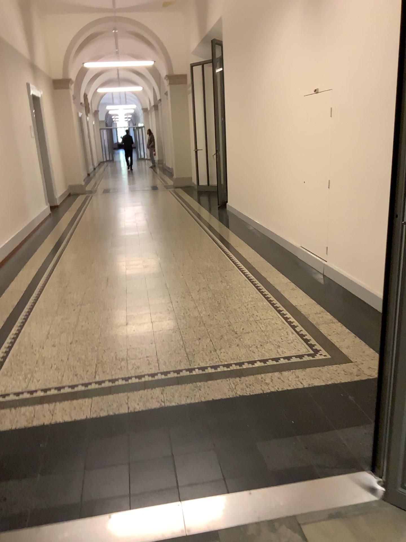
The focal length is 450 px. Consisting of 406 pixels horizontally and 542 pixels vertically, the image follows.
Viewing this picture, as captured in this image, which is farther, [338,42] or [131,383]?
[338,42]

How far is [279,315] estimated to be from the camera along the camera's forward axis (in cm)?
363

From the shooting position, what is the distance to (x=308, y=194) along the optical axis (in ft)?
15.6

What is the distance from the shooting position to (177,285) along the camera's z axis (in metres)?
4.47

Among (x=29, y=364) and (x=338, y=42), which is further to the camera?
(x=338, y=42)

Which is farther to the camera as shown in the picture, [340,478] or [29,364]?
[29,364]

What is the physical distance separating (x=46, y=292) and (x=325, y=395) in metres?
3.02

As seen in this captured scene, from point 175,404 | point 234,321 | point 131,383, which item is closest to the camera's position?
point 175,404

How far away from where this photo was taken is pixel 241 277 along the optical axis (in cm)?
460

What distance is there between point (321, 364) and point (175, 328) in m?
1.18

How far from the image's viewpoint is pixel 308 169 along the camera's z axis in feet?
15.4

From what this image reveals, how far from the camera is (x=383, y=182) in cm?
351

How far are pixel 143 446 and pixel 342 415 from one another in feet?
3.32

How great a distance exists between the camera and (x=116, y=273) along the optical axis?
195 inches

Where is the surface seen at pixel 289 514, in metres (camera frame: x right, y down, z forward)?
(0.33, 0.94, 1.74)

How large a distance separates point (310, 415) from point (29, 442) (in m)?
1.42

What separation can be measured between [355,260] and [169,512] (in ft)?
9.26

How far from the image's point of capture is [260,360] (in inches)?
115

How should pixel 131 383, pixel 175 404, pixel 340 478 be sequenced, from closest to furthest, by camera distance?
pixel 340 478 → pixel 175 404 → pixel 131 383

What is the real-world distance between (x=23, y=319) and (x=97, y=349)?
996 millimetres

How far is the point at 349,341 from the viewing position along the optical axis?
312cm

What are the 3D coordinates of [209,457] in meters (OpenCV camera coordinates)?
(0.03, 0.86, 2.07)

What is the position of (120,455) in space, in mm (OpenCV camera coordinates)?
(-389, 866, 2109)
